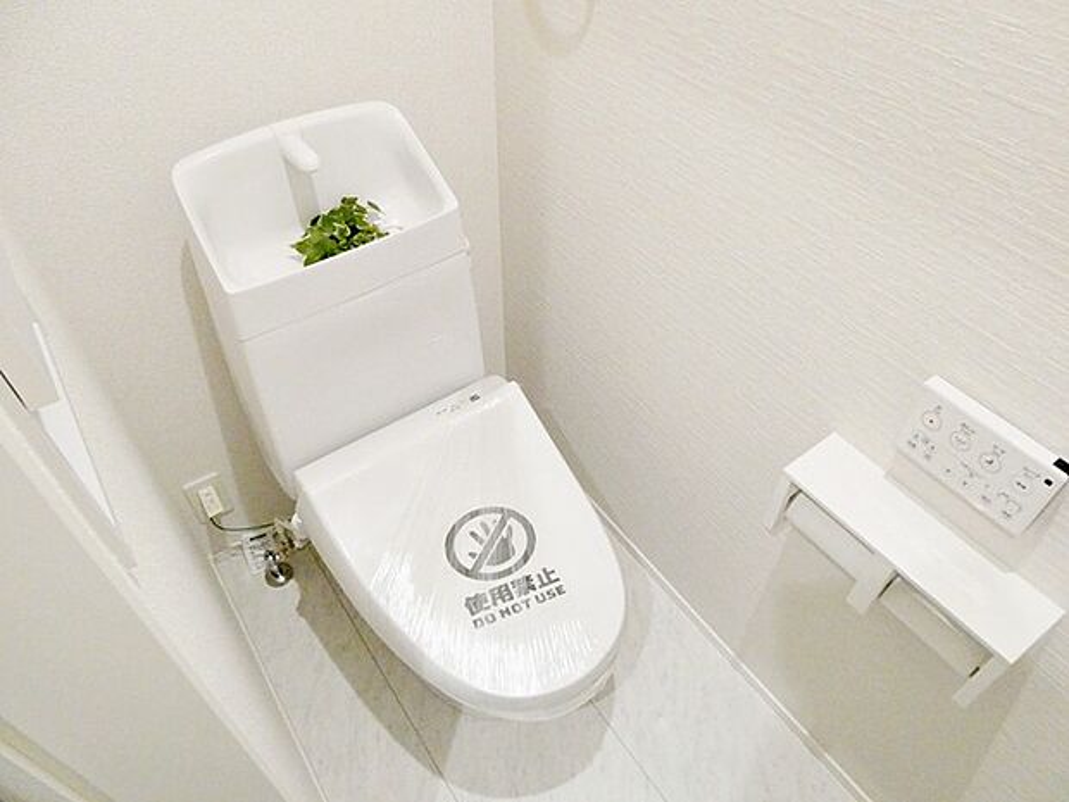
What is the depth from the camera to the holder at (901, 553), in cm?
93.6
